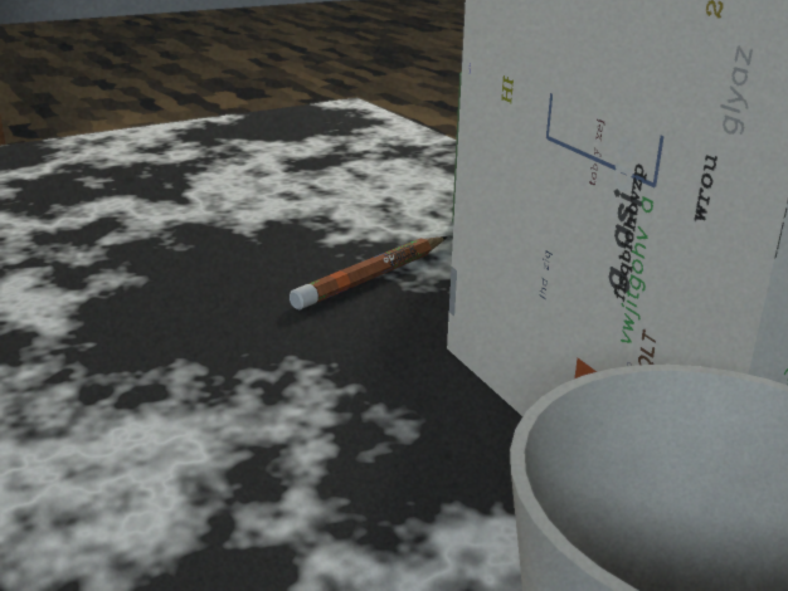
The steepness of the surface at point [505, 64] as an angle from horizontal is 90 deg.
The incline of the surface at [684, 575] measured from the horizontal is 81 deg.
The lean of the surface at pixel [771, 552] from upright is 9 deg.
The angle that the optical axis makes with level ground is 26 deg.
